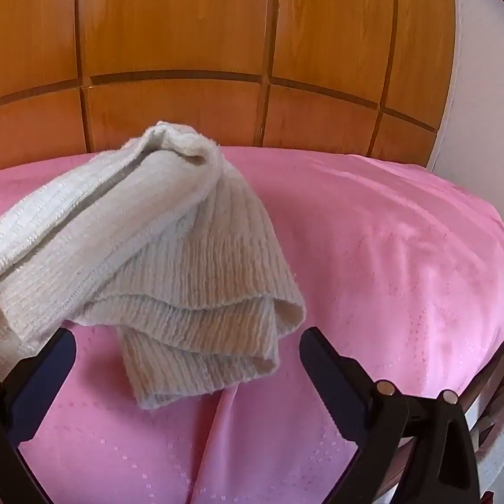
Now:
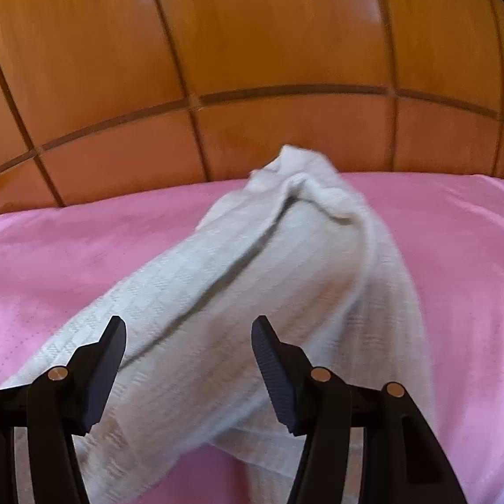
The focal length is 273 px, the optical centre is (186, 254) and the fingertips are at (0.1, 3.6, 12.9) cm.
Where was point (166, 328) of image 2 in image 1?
[43, 236]
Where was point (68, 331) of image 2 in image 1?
out of view
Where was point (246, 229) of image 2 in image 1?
[113, 162]
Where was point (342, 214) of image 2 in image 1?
[193, 152]
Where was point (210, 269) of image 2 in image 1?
[81, 189]
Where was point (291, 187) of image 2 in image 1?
[153, 135]
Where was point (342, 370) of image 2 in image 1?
[192, 250]
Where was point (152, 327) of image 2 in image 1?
[31, 235]
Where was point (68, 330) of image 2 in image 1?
out of view
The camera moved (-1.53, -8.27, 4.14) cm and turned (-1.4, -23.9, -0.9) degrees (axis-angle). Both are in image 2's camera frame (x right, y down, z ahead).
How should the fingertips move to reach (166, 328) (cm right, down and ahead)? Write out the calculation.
Match in image 1: (43, 236)
Lens distortion: large, but it mostly cancels out here
Corrected for the turn = (43, 236) rotated by (1.4, 23.9, 0.9) degrees = (168, 230)
Disparity in y = 230 - 328 = -98 px
Pixels from centre = 230 - 254 = -24 px
Depth = (focal length * move down - pixels from centre * move ahead) / disparity = (273 * (-8.27) - (-24) * 4.14) / (-98) = (-2257.71 - (-99.36)) / (-98) = -2158.35 / (-98) = 22.0 cm
Right of the camera ~ -1.7 cm
Down from the camera ~ 6.1 cm
Offset = (right, down, depth) - fingertips = (-1.7, 6.1, 22.0) - (0.1, 3.6, 12.9) = (-1.8, 2.5, 9.1) cm
Between the fingers? no
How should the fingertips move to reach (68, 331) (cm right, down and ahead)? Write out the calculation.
Match in image 1: out of view, so can't triangulate
Estimated depth ~ 23.6 cm
Right of the camera ~ -11.2 cm
Down from the camera ~ 7.3 cm
Offset = (right, down, depth) - fingertips = (-11.2, 7.3, 23.6) - (0.1, 3.6, 12.9) = (-11.3, 3.7, 10.7) cm
Between the fingers? no
